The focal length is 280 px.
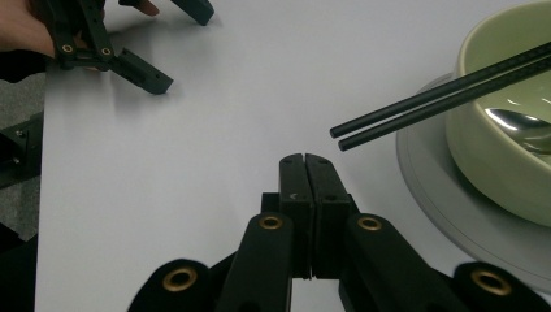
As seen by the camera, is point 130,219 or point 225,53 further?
point 225,53

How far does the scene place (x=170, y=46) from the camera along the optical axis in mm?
271

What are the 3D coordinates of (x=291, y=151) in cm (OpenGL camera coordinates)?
(1.1, 0.3, -19.4)

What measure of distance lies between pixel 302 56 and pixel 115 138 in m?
0.17

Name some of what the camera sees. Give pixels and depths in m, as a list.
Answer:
- grey plate (435, 195): 0.164 m
- metal spoon (519, 122): 0.165 m
- pale green ceramic bowl (494, 142): 0.112 m

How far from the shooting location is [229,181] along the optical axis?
0.19 meters

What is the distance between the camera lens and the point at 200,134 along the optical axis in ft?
0.69

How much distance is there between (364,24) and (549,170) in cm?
20.8

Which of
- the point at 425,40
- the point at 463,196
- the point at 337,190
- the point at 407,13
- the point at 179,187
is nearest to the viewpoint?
the point at 337,190

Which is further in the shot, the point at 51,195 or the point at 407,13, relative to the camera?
the point at 407,13

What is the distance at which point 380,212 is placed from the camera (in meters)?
0.17

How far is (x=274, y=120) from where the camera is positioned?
210 millimetres

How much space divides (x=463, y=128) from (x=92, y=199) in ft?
0.73

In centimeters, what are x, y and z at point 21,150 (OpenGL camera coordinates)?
(-90.5, 2.0, -100.0)

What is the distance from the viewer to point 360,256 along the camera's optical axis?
61mm

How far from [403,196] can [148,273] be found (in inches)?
6.11

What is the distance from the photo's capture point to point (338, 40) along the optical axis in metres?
0.25

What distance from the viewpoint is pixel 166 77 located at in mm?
220
